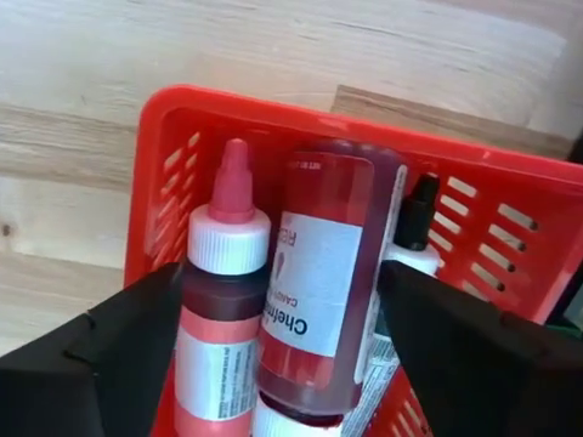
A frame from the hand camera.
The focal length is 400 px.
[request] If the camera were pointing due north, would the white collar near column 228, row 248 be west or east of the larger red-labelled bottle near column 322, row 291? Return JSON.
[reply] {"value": "west"}
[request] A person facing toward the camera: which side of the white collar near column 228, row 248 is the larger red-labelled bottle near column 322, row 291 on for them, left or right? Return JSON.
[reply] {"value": "left"}
